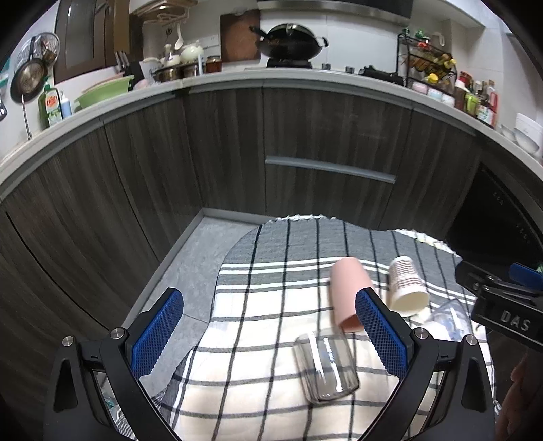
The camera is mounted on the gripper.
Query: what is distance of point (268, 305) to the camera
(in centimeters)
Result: 32.5
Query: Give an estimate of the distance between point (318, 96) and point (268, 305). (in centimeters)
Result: 73.3
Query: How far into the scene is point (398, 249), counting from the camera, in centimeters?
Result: 40.5
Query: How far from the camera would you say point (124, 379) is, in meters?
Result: 0.041
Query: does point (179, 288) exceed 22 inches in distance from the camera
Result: yes
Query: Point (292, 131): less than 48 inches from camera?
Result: yes
